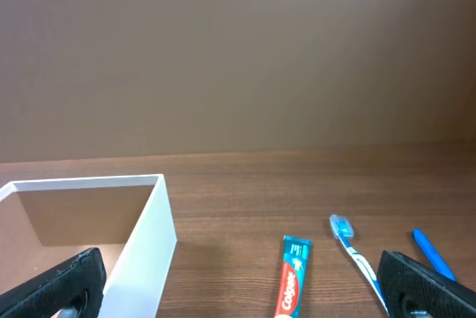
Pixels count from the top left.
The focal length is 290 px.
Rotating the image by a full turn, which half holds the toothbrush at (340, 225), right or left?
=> right
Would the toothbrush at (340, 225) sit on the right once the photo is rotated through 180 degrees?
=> no
